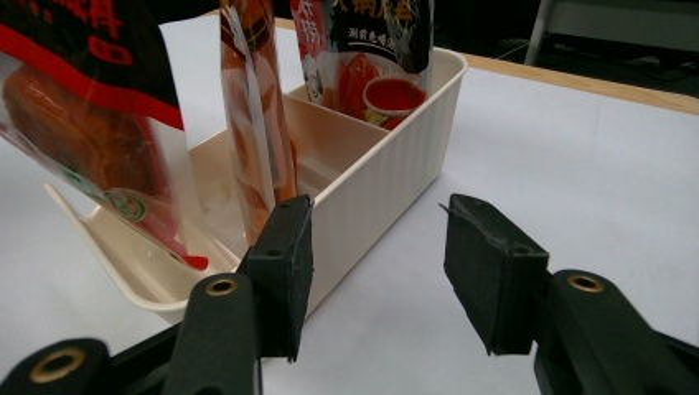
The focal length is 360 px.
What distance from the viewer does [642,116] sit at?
330 mm

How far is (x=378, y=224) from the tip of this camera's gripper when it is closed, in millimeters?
112

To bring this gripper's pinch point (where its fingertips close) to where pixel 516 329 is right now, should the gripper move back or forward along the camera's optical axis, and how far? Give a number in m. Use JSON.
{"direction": "back", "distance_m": 0.038}

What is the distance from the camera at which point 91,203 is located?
0.988 feet

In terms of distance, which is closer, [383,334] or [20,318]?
[383,334]

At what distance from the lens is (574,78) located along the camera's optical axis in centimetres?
41.8

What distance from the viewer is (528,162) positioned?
0.297 metres

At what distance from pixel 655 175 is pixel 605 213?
2.58 inches

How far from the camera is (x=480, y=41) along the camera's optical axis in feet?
6.487

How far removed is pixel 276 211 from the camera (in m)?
0.089

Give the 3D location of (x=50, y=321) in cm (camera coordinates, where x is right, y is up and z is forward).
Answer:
(-18.7, -7.8, 22.3)

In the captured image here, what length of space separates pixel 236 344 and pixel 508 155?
0.299 meters

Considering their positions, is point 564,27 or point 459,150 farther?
point 564,27

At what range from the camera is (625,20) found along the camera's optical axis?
1.335 m

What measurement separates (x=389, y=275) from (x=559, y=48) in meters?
2.096

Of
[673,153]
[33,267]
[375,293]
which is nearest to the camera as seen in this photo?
[375,293]

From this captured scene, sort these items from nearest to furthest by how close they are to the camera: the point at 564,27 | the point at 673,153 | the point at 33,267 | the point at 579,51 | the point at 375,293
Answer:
the point at 375,293 < the point at 33,267 < the point at 673,153 < the point at 564,27 < the point at 579,51

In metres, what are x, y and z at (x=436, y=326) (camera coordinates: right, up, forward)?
(0.049, -0.073, 0.203)

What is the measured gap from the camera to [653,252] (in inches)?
8.93

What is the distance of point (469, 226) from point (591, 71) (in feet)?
6.702

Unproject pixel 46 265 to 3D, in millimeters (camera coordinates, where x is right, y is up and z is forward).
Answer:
(-217, -49, 256)

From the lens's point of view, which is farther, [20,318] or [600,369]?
[20,318]

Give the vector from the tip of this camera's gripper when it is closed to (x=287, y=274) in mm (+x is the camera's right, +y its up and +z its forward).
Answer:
(-21, -8, -44)

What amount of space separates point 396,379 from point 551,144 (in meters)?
0.242

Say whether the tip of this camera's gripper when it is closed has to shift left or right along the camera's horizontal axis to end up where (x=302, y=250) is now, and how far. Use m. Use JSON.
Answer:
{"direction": "left", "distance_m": 0.019}

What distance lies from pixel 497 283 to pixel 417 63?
15.2 centimetres

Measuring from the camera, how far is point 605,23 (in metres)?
1.377
